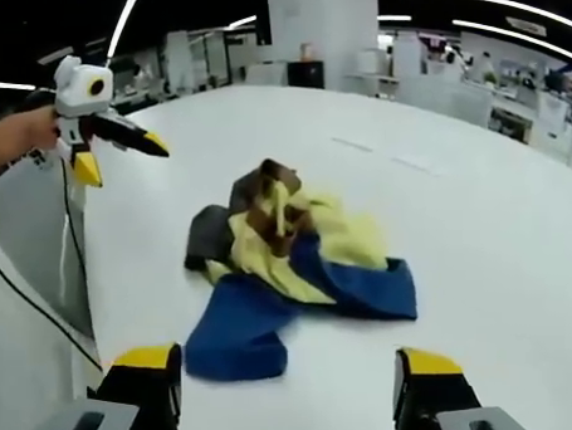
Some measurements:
From the camera's viewpoint, the farther of the surface at 482,342 and the surface at 140,206 is the surface at 140,206.
Depth-wise, the surface at 368,3 exceeds the garment at 293,268 by 226.9 centimeters.
The surface at 224,147 appears at a camera distance of 61.9 centimeters.
A straight line from the garment at 293,268 to the surface at 224,147 would be 46.5 centimeters long.
The surface at 416,211 has a depth from the camera of 34.7 centimeters.
Seen from the camera, the surface at 79,312 lies at a depth of 34.1 centimeters.
The z-distance from the camera to the surface at 467,318 is 19.6 centimeters.
